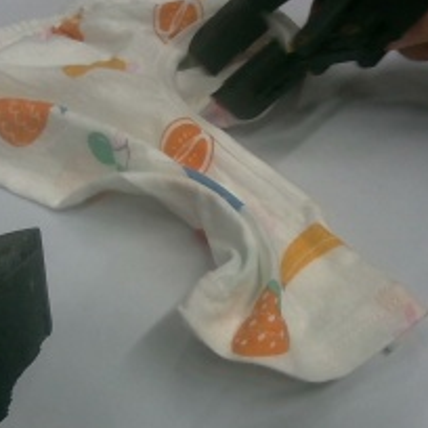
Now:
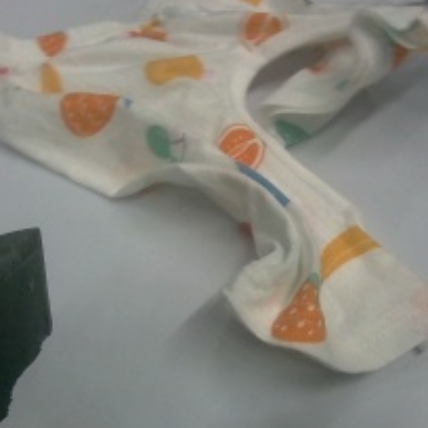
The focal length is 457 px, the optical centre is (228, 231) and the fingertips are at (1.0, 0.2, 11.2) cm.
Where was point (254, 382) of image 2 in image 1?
[217, 399]
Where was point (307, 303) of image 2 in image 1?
[267, 313]
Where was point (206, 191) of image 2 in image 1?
[157, 198]
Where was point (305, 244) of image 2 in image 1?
[263, 250]
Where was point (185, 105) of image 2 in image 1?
[121, 110]
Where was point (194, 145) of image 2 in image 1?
[138, 151]
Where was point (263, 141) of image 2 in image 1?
[210, 135]
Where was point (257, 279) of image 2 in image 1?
[213, 292]
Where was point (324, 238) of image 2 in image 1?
[284, 239]
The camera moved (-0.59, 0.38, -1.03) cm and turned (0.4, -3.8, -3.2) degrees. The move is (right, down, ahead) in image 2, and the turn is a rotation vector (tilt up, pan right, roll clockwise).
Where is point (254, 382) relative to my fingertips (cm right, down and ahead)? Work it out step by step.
Match in image 1: (217, 399)
Lens distortion: small
Corrected for the turn = (217, 399) rotated by (-0.4, 3.8, 3.2) degrees = (238, 403)
Parallax in y = 403 - 382 = 21 px
Pixels from centre = 403 - 231 = 172 px
Depth = (focal length · move down - pixels from centre · move ahead) / parallax = (457 · 0.38 - 172 · (-1.03)) / 21 = (173.66 - (-177.16)) / 21 = 350.82 / 21 = 16.7 cm
Right of the camera = (x - centre x) · depth / focal length = (254 - 228) · 16.7 / 457 = 1.0 cm
Down from the camera = (y - centre y) · depth / focal length = (382 - 231) · 16.7 / 457 = 5.5 cm
From the fingertips = (right, down, depth) - fingertips = (1.0, 5.5, 16.7) - (1.0, 0.2, 11.2) = (0.0, 5.3, 5.5) cm
Would the fingertips close on that exact spot? no
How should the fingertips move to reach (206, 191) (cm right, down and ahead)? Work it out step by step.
Match in image 1: (157, 198)
Lens distortion: small
Corrected for the turn = (157, 198) rotated by (-0.4, 3.8, 3.2) degrees = (190, 198)
Parallax in x = 190 - 206 = -16 px
Pixels from centre = 190 - 228 = -38 px
Depth = (focal length · move right - pixels from centre · move ahead) / parallax = (457 · (-0.59) - (-38) · (-1.03)) / (-16) = (-269.63 - 39.14) / (-16) = -308.77 / (-16) = 19.3 cm
Right of the camera = (x - centre x) · depth / focal length = (206 - 228) · 19.3 / 457 = -0.9 cm
Down from the camera = (y - centre y) · depth / focal length = (191 - 231) · 19.3 / 457 = -1.7 cm
From the fingertips = (right, down, depth) - fingertips = (-0.9, -1.7, 19.3) - (1.0, 0.2, 11.2) = (-1.9, -1.9, 8.1) cm
Would the fingertips close on that exact spot? no
